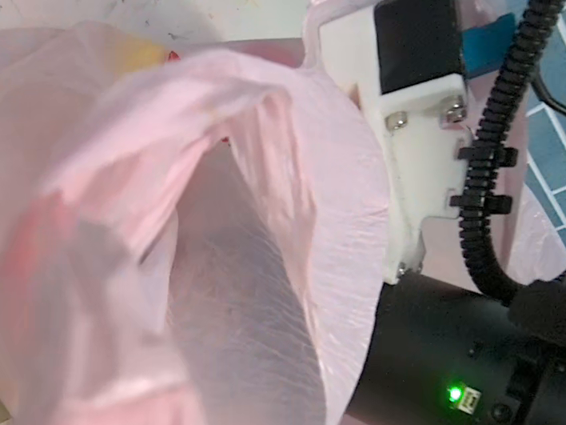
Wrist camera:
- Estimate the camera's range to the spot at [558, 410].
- about 145 mm
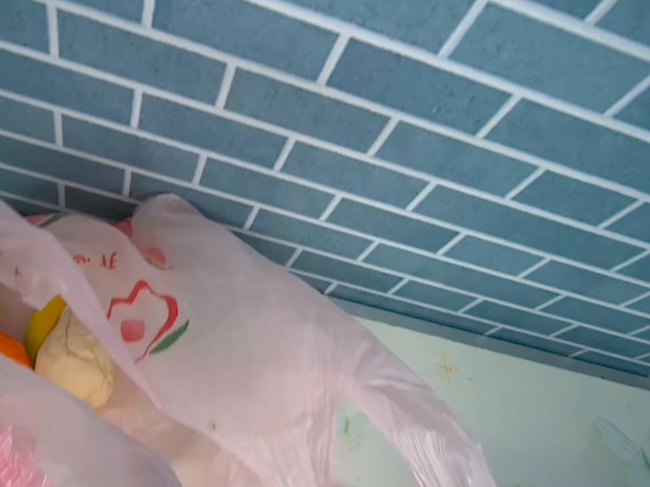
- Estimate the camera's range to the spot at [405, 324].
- about 552 mm
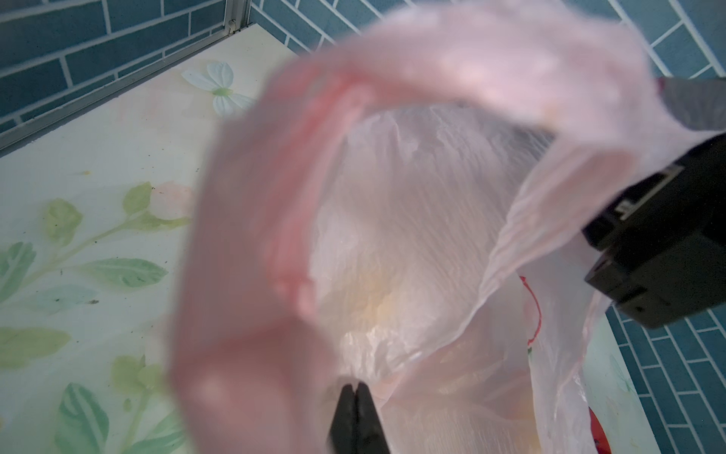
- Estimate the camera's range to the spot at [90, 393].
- about 180 mm
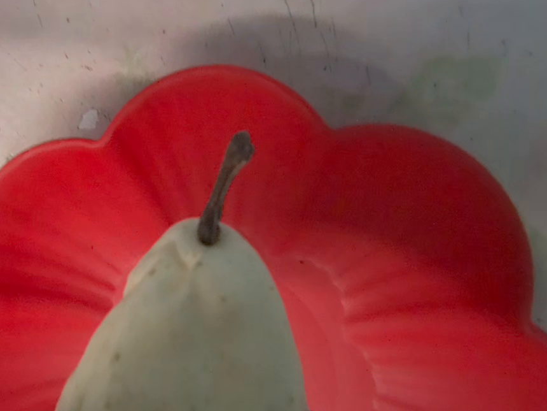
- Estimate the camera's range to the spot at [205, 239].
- about 92 mm
